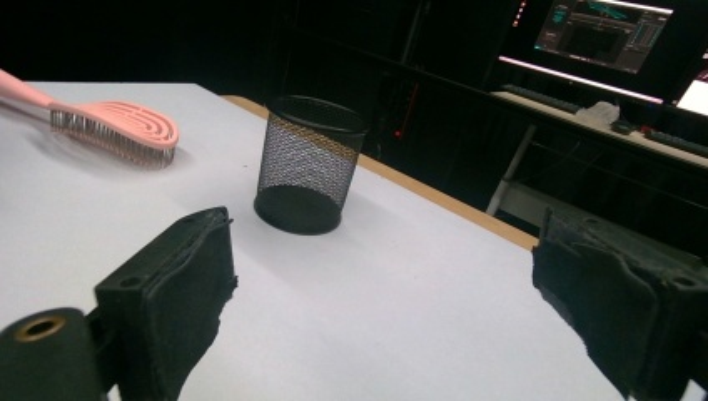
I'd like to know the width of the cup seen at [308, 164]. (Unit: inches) 3.0 in
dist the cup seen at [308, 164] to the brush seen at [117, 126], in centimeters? 18.6 cm
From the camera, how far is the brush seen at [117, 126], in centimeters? 32.6 cm
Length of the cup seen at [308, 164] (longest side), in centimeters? 12.6 cm
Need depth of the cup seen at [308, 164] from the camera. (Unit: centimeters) 28.6 cm
